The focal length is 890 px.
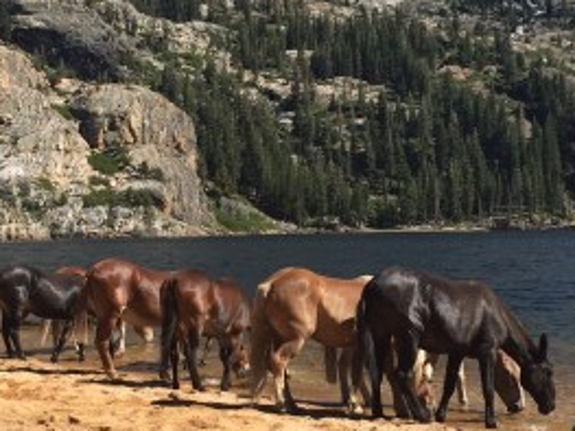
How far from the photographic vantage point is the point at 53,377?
67.5 ft

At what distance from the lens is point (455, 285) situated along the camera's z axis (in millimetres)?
16297

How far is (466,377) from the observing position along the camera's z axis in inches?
858

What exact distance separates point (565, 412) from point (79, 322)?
44.8 ft

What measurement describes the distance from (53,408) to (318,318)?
5.19 m

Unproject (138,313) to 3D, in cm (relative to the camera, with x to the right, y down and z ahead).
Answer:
(-345, 232, 2074)

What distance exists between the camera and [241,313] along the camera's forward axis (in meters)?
19.6

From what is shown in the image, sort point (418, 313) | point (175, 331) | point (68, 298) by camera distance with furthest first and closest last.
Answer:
point (68, 298)
point (175, 331)
point (418, 313)

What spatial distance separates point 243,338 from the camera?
2280 cm

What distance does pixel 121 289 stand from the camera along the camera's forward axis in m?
20.4

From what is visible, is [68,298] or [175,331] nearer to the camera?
[175,331]

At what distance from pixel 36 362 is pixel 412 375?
11.9m

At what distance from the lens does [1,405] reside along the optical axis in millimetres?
15988

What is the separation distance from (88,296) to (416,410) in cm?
851

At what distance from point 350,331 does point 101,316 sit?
6324 millimetres

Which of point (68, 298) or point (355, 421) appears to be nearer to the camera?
point (355, 421)

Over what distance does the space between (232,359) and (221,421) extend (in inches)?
241

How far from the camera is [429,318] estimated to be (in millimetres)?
15710

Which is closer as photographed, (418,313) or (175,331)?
(418,313)

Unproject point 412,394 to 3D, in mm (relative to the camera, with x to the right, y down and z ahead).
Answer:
(2289, 3309, 16210)

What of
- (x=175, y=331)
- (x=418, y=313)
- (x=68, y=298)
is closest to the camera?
(x=418, y=313)

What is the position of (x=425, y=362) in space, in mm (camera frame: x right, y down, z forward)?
(2909, 3116, 18651)

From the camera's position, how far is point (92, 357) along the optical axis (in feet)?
86.3
